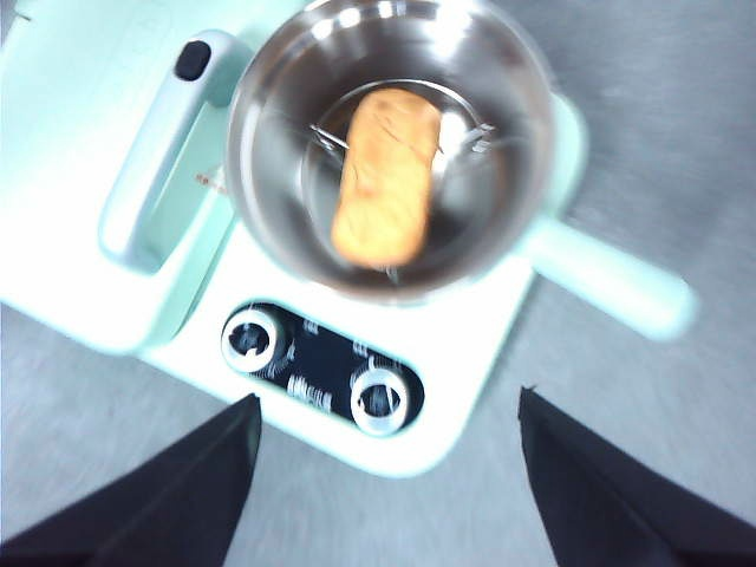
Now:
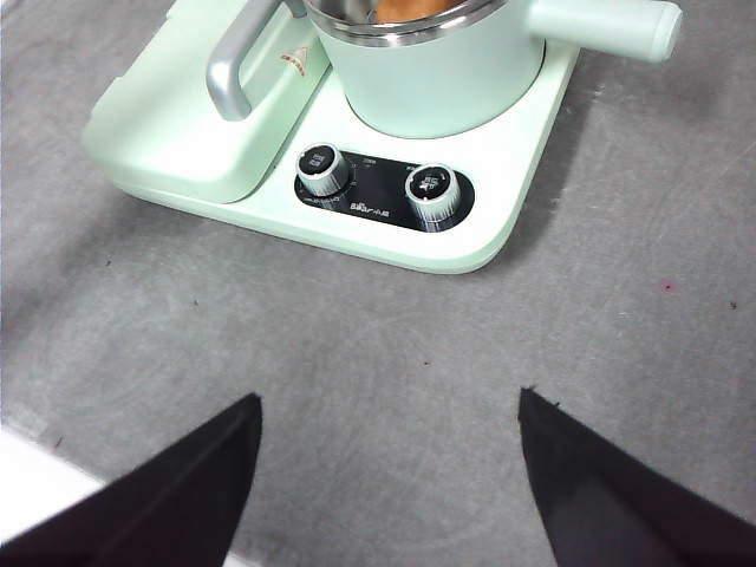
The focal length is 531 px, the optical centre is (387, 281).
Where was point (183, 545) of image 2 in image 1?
on the gripper
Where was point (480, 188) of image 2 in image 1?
[430, 391]
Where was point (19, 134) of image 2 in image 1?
out of view
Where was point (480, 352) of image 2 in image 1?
[412, 519]
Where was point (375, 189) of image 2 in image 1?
[316, 369]
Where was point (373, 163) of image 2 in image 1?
[315, 333]
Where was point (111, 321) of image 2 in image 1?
[14, 422]
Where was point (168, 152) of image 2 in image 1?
[57, 299]
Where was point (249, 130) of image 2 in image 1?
[164, 290]
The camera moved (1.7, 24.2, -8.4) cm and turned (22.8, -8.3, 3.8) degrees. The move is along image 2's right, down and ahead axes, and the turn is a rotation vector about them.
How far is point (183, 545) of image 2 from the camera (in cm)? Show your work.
Match in image 1: it moves with the camera, so can't triangulate
Depth ≈ 8.6 cm
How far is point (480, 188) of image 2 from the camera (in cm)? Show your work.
Match in image 1: (430, 391)
Lens distortion: small
Corrected for the turn = (430, 391) rotated by (-22.8, 8.3, -3.8) degrees = (543, 646)
Disparity in y = 646 − 188 = 458 px
Pixels from centre = 646 − 281 = 365 px
Depth = (focal length × move down − pixels from centre × move ahead) ÷ disparity = (531 × 24.2 − 365 × (-8.4)) ÷ 458 = (12850.2 − (-3066)) ÷ 458 = 15916.2 ÷ 458 = 34.8 cm
